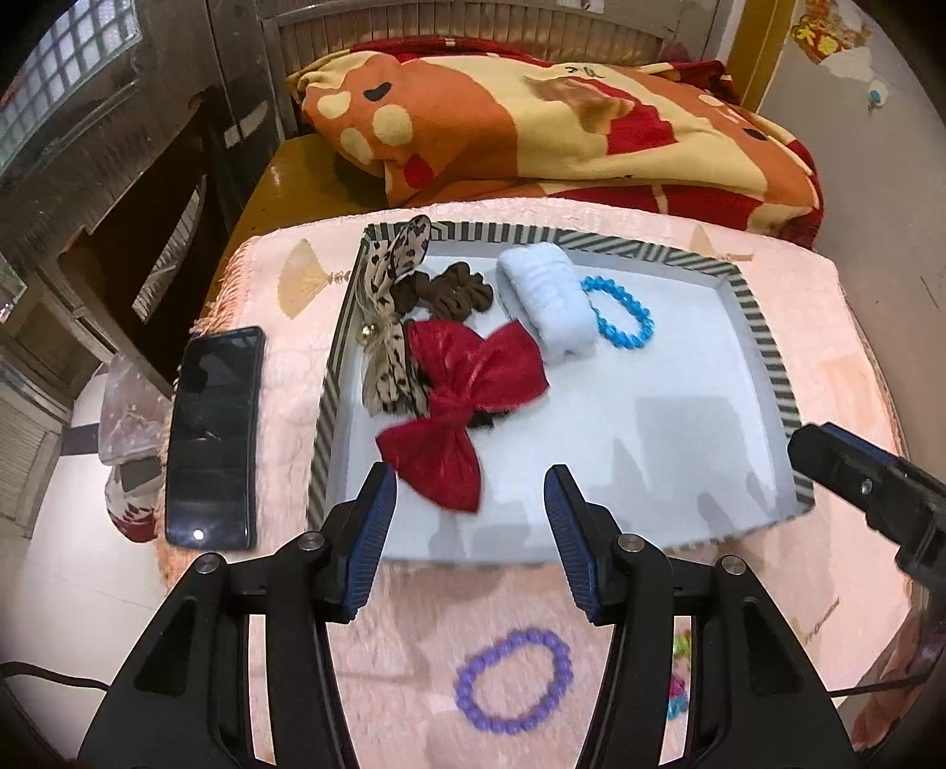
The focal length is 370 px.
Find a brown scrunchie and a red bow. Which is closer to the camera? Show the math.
Brown scrunchie: at (458, 292), depth ≈ 24.0 cm
Red bow: at (494, 375), depth ≈ 19.8 cm
Compare the depths: 19.8 < 24.0
Closer: red bow
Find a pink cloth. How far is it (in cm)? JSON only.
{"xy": [415, 601], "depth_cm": 17.2}
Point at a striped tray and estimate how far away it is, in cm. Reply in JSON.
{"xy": [671, 433], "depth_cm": 22.1}
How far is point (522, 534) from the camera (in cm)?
19.1
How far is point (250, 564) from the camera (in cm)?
7.1
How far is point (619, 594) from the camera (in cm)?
6.4
